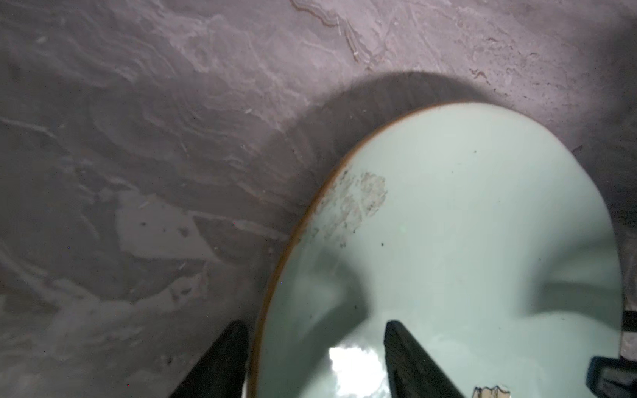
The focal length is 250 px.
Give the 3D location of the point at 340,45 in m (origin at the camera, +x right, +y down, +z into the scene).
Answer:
(0.009, -0.061, 0.107)

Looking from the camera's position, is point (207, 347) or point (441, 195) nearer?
point (207, 347)

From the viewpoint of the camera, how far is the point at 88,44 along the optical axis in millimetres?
80

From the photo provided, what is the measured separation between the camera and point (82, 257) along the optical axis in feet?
0.263

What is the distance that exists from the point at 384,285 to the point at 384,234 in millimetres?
20

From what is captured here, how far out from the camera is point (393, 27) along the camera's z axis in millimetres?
116

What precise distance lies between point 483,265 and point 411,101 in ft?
0.266

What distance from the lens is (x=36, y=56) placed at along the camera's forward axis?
0.076 metres

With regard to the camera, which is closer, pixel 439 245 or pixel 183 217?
pixel 183 217

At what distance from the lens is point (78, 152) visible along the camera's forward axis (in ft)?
0.262

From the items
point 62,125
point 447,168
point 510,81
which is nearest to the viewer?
point 62,125

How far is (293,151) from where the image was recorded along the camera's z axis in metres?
0.101

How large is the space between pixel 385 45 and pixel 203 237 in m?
0.108

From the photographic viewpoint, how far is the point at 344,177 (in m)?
0.102

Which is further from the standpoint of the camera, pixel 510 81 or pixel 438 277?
pixel 510 81

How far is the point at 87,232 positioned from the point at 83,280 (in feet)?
0.046

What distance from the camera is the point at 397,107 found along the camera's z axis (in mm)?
115

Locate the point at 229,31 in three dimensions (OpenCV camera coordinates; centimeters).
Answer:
(-3.3, -5.8, 9.4)

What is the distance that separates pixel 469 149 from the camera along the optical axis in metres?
0.116

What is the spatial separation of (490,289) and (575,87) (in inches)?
5.26

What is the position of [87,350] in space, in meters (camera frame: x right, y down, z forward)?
(-0.073, 0.045, 0.081)

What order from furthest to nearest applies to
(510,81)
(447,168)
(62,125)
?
(510,81)
(447,168)
(62,125)

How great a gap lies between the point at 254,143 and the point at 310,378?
0.285 feet
